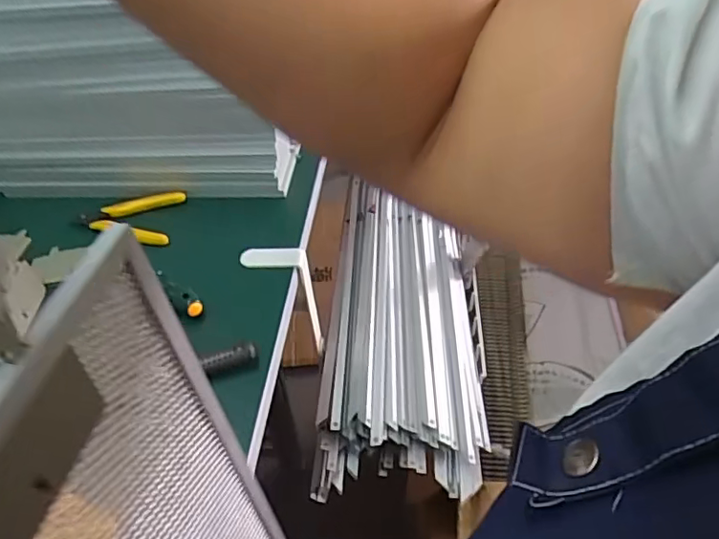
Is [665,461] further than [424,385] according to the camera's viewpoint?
No

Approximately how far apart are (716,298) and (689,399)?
0.131 feet

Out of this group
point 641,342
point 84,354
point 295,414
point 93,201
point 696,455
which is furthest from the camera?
point 295,414

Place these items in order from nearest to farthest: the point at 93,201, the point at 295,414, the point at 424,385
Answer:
the point at 424,385 → the point at 93,201 → the point at 295,414

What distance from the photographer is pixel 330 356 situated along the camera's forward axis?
64.5cm

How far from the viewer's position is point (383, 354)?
0.550 meters

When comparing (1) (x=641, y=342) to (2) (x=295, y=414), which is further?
(2) (x=295, y=414)

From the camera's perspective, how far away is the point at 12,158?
24.97 inches

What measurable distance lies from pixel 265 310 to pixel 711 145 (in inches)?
17.78

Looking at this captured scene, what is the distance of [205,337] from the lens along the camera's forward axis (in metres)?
0.514

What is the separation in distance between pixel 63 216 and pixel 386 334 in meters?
0.436

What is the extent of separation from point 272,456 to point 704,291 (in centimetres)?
100.9

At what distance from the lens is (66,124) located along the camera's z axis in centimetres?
60.9

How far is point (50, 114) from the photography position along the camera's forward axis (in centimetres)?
60.2

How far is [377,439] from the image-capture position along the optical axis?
1.796ft

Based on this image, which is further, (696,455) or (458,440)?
(458,440)

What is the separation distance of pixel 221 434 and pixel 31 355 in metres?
0.164

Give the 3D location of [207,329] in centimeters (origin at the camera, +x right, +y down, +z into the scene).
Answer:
(-13.7, 5.4, 51.4)

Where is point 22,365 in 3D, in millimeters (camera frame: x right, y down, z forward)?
(-117, 33, 197)

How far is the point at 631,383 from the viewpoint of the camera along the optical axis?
21.9cm

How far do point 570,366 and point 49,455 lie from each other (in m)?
0.739

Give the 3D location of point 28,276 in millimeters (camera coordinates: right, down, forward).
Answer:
(-303, 7, 520)

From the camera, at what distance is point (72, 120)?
0.605 metres
